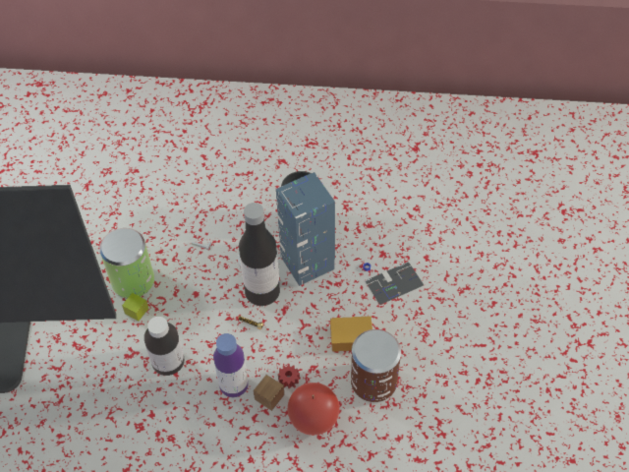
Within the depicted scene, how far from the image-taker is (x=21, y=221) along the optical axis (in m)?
1.320

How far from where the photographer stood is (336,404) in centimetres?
148.5

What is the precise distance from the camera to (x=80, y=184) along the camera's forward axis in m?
1.800

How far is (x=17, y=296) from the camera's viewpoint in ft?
4.843

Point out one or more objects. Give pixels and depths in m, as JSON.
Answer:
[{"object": "bottle", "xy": [258, 259], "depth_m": 1.532}, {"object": "card", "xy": [394, 283], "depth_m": 1.669}]

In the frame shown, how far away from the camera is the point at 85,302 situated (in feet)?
4.909

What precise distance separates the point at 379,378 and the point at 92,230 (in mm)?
602

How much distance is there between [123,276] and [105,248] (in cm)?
5.5

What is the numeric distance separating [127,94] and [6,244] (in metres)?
0.635

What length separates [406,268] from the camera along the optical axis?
5.529ft

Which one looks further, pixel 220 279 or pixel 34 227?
pixel 220 279

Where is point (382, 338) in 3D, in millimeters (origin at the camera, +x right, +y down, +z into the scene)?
(103, 155, 1485)

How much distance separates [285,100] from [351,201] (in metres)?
0.273

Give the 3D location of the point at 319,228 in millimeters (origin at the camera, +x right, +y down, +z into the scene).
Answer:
(9, -12, 1563)

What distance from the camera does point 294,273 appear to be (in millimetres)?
1663

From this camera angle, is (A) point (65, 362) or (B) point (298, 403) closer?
(B) point (298, 403)

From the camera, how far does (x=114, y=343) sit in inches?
63.44

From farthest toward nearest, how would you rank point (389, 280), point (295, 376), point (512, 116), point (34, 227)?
1. point (512, 116)
2. point (389, 280)
3. point (295, 376)
4. point (34, 227)
